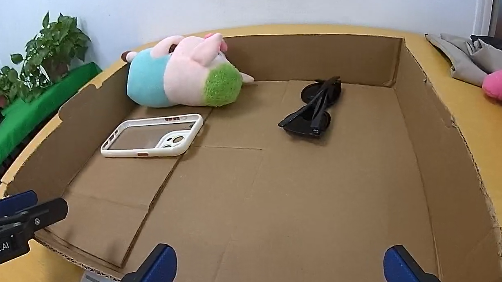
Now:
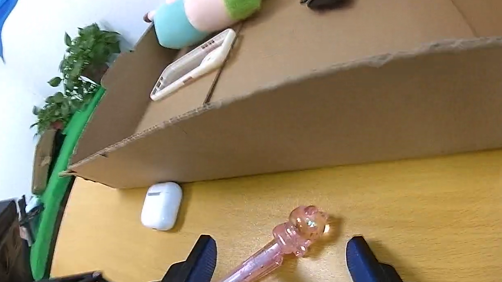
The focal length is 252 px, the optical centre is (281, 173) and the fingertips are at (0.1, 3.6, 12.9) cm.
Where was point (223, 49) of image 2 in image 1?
[187, 139]
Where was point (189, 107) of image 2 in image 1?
[133, 191]
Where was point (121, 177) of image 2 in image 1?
[46, 239]
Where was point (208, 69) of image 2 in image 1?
[165, 154]
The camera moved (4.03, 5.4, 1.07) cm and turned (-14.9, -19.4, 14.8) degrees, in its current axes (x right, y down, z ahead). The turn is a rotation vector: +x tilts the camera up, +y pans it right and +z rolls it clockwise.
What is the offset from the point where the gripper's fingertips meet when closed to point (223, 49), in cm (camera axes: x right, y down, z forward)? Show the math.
Match in image 1: (187, 139)
Lens distortion: too large to triangulate
Estimated depth ≈ 27.5 cm
Right of the camera ≈ -7.1 cm
Down from the camera ≈ -15.2 cm
From the fingertips = (right, down, depth) − fingertips = (-7.1, -15.2, 27.5) − (0.1, 3.6, 12.9) = (-7.2, -18.8, 14.6) cm
Between the fingers? no
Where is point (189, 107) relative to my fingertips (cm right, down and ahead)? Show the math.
Match in image 1: (133, 191)
Lens distortion: too large to triangulate
Estimated depth ≈ 27.5 cm
Right of the camera ≈ -10.8 cm
Down from the camera ≈ -7.7 cm
From the fingertips = (right, down, depth) − fingertips = (-10.8, -7.7, 27.5) − (0.1, 3.6, 12.9) = (-10.9, -11.3, 14.6) cm
Between the fingers? no
